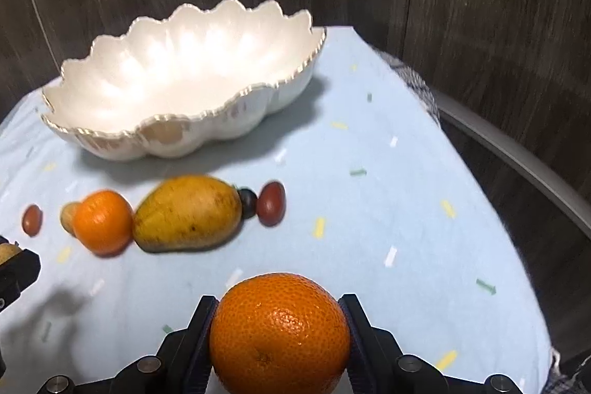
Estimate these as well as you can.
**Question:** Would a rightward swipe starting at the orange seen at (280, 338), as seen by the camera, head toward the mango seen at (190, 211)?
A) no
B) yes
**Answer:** A

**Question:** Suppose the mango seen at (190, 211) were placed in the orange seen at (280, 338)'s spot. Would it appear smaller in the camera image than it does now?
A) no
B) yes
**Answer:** A

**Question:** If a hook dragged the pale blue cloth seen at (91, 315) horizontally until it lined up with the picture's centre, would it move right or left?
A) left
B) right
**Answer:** B

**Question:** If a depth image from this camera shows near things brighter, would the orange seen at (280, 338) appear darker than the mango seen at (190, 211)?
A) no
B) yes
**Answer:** A

